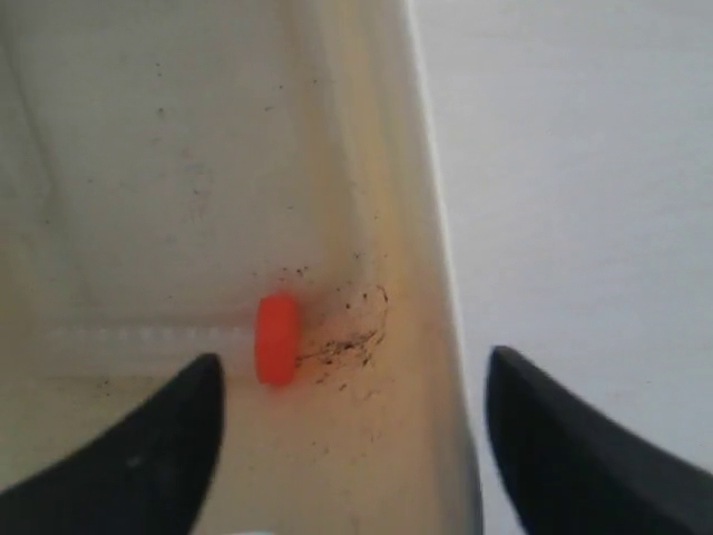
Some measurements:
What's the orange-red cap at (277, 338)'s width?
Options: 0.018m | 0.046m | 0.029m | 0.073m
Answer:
0.018m
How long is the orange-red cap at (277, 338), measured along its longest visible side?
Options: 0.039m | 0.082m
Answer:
0.039m
